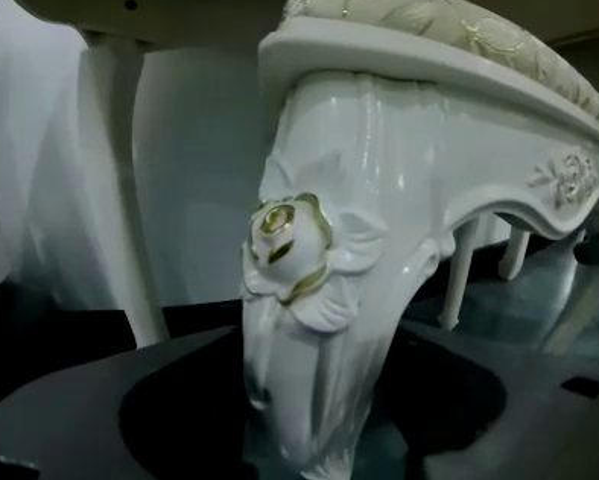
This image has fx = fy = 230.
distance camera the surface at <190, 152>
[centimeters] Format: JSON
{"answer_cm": 33.8}
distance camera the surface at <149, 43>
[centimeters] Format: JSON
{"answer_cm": 21.3}
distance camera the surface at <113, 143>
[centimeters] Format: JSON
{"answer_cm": 24.6}
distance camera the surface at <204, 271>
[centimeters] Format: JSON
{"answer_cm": 41.4}
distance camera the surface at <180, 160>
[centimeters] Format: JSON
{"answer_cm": 33.9}
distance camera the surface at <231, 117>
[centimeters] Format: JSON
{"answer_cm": 33.2}
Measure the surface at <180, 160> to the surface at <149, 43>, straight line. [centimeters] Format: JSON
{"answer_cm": 18.3}
